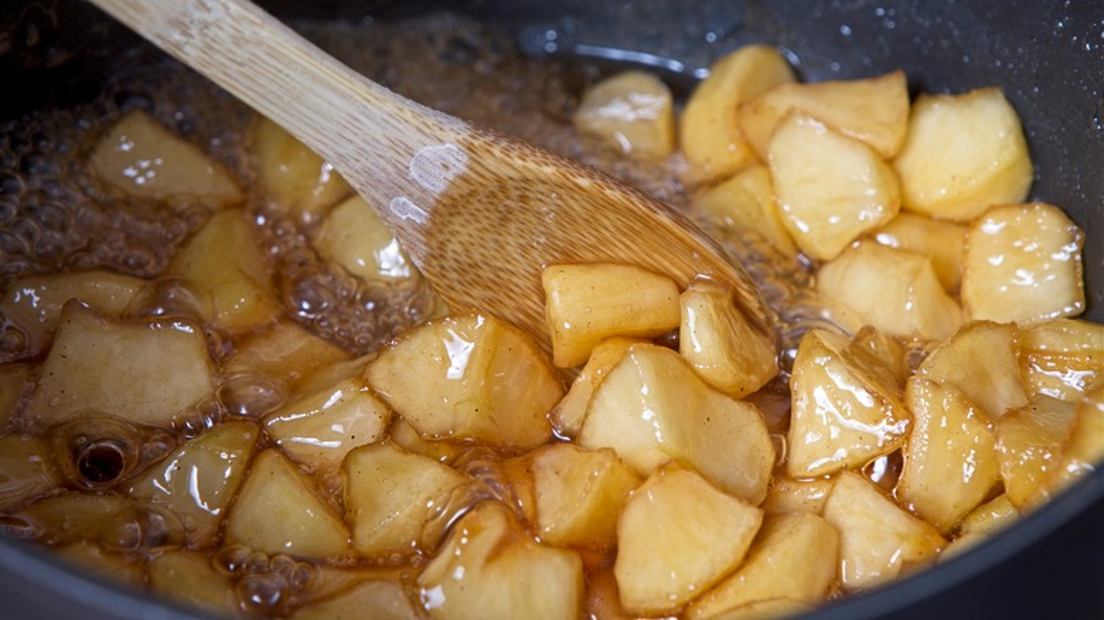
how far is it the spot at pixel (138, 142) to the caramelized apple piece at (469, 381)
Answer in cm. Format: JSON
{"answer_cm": 8.0}
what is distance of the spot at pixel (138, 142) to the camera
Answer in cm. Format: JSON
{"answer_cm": 28.3}
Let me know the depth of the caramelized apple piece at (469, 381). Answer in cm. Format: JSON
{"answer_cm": 24.7}
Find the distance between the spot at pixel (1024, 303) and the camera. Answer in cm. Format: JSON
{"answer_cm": 26.1}
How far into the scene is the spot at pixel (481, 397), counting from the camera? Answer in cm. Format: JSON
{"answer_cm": 24.7}
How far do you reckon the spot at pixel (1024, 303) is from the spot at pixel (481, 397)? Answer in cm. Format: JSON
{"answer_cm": 8.8}
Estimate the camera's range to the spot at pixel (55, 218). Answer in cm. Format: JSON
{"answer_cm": 27.7}
